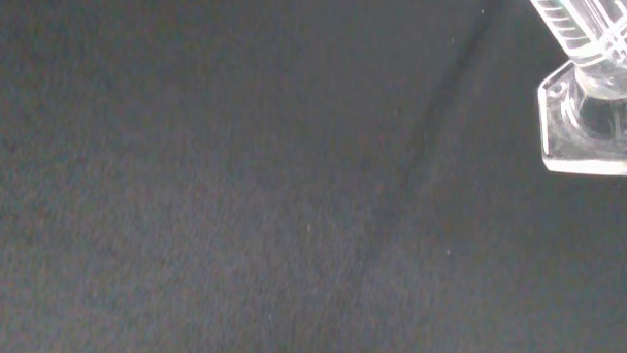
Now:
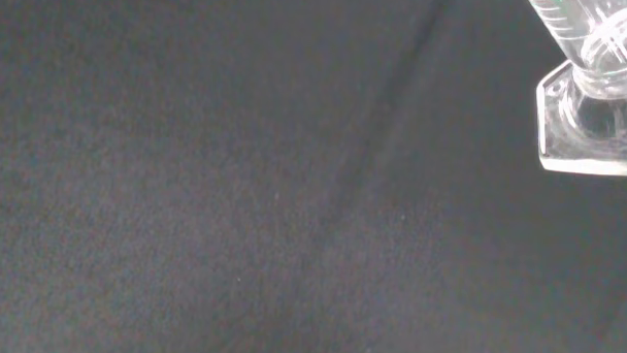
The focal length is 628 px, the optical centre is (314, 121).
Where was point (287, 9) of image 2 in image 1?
[318, 30]
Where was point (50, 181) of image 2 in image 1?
[72, 209]
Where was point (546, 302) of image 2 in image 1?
[613, 350]
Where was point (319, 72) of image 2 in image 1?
[353, 96]
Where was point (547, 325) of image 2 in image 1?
out of view
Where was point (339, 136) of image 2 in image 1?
[376, 164]
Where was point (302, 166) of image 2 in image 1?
[336, 196]
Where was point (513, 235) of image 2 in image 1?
[574, 275]
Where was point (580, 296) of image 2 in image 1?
out of view
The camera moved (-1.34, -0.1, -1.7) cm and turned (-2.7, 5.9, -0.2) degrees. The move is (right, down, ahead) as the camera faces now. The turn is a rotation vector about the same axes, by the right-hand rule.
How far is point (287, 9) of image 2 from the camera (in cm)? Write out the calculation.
Match in image 1: (318, 30)
Lens distortion: small
Corrected for the turn = (318, 30) rotated by (2.7, -5.9, 0.2) degrees = (253, -1)
Shift in x = 253 - 287 = -34 px
Pixels from centre = 253 - 314 = -61 px
Depth = (focal length * move right - pixels from centre * move ahead) / shift = (628 * (-1.34) - (-61) * (-1.7)) / (-34) = (-841.52 - 103.7) / (-34) = -945.22 / (-34) = 27.8 cm
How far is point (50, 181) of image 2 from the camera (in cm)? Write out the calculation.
Match in image 1: (72, 209)
Lens distortion: small
Corrected for the turn = (72, 209) rotated by (2.7, -5.9, 0.2) degrees = (-4, 181)
Shift in x = -4 - 50 = -54 px
Pixels from centre = -4 - 314 = -318 px
Depth = (focal length * move right - pixels from centre * move ahead) / shift = (628 * (-1.34) - (-318) * (-1.7)) / (-54) = (-841.52 - 540.6) / (-54) = -1382.12 / (-54) = 25.6 cm
